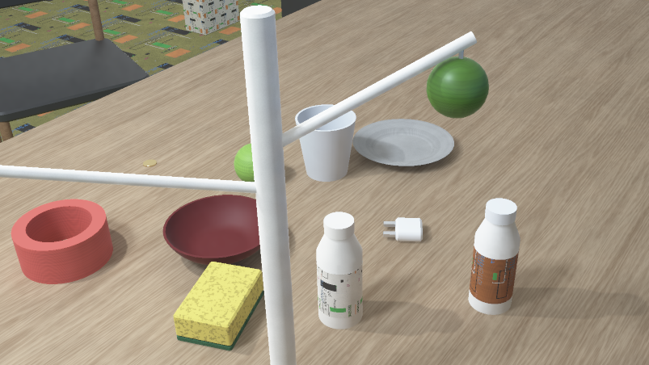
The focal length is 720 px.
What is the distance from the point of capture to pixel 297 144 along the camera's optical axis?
1105 mm

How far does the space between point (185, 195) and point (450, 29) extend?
0.79m

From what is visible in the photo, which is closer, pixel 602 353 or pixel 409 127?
pixel 602 353

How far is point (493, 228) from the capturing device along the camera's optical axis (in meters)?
0.72

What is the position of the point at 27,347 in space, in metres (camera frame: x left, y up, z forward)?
(0.306, -0.171, 0.736)

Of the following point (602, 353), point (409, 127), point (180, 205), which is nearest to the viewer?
point (602, 353)

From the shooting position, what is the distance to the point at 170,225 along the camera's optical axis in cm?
86.9

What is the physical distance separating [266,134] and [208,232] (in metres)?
0.44

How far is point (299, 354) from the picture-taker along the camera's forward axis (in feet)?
2.36

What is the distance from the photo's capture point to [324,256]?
2.333 feet

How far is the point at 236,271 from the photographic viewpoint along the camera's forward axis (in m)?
0.78

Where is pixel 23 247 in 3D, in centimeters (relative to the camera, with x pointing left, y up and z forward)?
(33.9, -7.3, 80.6)

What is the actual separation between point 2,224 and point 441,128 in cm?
63.8

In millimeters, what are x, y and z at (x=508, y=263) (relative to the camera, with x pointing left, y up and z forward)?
(-186, -82, 731)

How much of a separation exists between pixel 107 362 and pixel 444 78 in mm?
451

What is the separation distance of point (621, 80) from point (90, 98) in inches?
52.50

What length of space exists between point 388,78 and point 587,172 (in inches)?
24.23

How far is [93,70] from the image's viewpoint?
2.07 meters

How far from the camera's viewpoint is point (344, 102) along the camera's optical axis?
0.49m

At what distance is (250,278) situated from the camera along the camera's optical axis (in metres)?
0.77

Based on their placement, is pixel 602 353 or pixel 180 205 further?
pixel 180 205

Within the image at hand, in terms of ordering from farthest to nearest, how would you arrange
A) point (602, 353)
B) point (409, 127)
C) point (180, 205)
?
point (409, 127) > point (180, 205) > point (602, 353)
